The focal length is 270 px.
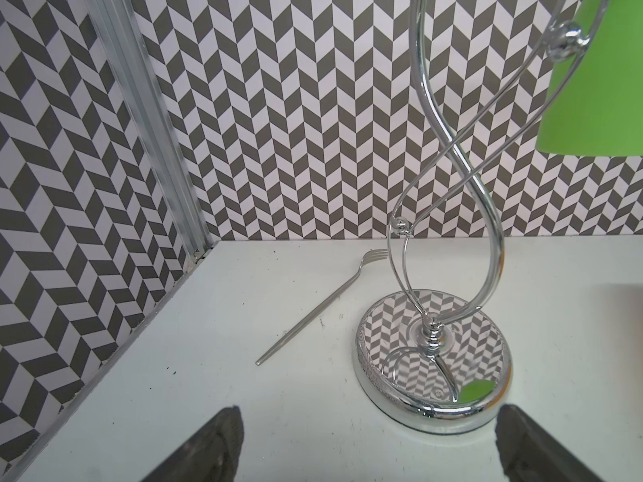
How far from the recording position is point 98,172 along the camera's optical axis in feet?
1.222

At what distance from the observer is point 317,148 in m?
0.426

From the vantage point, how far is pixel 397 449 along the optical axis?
0.202 m

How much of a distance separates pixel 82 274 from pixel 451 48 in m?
0.531

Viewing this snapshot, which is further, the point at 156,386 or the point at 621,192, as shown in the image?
the point at 621,192

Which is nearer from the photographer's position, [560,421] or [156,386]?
[560,421]

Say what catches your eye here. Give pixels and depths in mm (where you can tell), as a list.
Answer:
- fork [321, 305]: 341 mm
- chrome glass stand [431, 368]

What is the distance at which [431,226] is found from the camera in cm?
46.4

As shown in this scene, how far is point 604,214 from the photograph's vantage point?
0.420 meters

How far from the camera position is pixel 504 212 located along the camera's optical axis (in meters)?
0.440

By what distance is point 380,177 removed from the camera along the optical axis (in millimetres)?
435

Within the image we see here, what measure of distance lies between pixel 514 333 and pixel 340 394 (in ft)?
0.672

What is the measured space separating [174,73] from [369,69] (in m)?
0.265

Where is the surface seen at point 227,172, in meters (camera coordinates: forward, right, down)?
(0.461, -0.146, -0.101)

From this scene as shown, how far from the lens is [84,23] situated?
1.196 ft

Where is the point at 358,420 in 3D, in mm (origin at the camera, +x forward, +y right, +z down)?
(223, 33, 145)

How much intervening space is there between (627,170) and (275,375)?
0.592 metres

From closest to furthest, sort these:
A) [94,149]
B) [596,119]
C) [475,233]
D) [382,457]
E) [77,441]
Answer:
1. [596,119]
2. [382,457]
3. [77,441]
4. [94,149]
5. [475,233]
